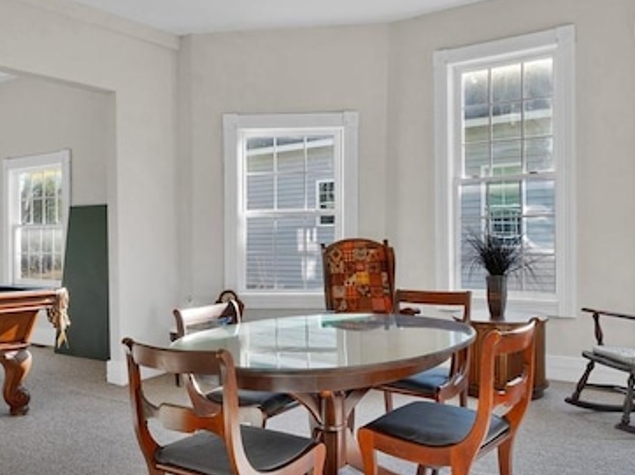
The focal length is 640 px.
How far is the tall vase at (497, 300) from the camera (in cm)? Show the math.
Edges: (496, 274), (496, 320)
Actual size ≈ 32.5 cm
Size in pixels = 320 − 274 = 46 px
Distance = focal length × actual size / size in pixels = 640 × 32.5 / 46 = 452.2 cm
